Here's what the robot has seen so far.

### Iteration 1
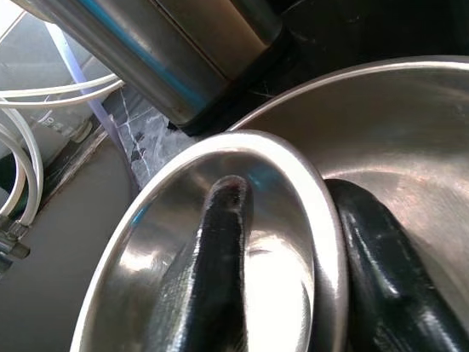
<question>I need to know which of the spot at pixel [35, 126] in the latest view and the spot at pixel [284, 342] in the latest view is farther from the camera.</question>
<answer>spot at pixel [35, 126] in the latest view</answer>

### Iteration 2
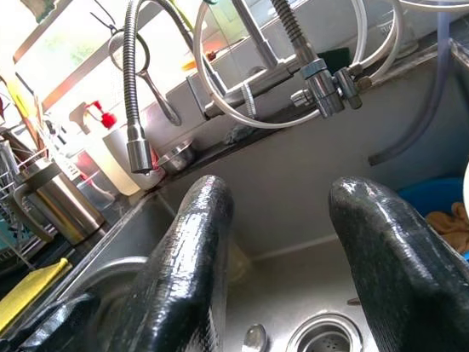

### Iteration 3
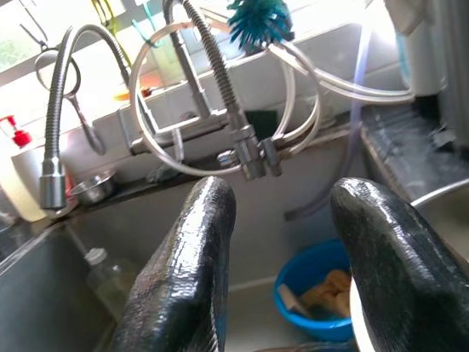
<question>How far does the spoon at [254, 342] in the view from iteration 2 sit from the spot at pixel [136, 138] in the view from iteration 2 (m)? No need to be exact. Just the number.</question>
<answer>0.34</answer>
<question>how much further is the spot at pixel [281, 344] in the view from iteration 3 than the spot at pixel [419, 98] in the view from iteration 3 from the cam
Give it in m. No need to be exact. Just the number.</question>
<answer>0.09</answer>
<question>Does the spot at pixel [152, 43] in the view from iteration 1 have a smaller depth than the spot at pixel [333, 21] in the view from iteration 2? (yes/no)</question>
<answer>Yes</answer>
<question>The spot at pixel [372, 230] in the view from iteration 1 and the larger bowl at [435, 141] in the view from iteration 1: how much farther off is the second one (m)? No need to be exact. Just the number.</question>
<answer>0.05</answer>
